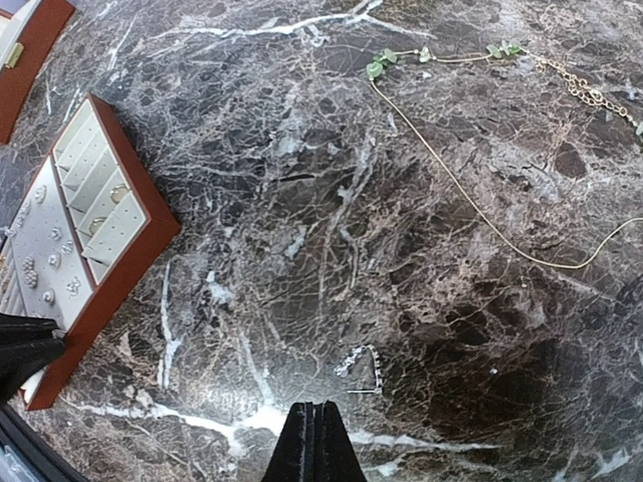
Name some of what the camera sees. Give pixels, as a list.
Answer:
- thin gold chain [472, 201]
- sparkly hoop earring [364, 364]

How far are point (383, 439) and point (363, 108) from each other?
15.0cm

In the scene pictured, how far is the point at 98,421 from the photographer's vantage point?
0.18 metres

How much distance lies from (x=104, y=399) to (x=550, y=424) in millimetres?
249

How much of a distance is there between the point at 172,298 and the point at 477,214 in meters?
0.16

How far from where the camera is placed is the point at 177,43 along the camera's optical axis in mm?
220

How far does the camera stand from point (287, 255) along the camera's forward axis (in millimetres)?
156

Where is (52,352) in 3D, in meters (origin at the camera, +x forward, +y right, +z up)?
(0.160, -0.157, -0.067)

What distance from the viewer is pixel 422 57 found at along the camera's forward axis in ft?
0.49

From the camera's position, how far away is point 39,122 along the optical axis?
294 mm

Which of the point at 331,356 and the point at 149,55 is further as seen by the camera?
the point at 149,55

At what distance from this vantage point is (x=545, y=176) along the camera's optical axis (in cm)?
12.2

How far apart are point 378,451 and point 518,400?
0.204 feet

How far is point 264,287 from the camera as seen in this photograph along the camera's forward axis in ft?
0.52

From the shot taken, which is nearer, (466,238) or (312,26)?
(466,238)

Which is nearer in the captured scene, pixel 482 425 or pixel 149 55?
pixel 482 425

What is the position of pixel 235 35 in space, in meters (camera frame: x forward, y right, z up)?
(0.198, -0.051, 0.138)

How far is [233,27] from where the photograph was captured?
0.659 ft
